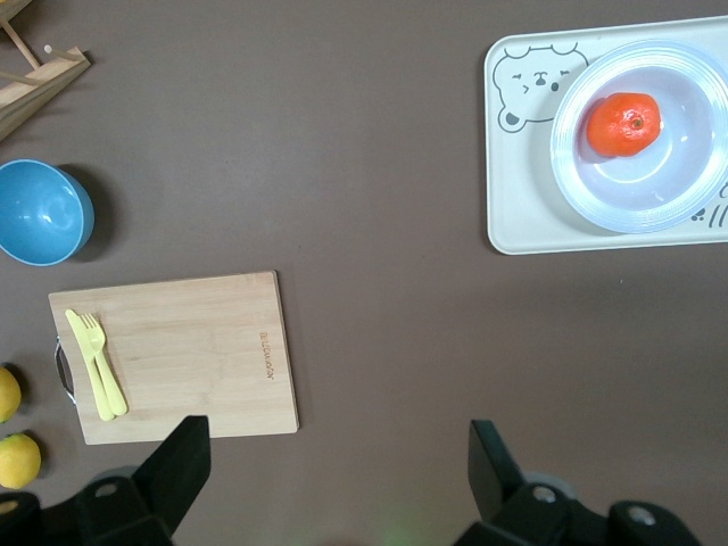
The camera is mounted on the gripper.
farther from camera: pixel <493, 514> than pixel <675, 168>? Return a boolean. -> false
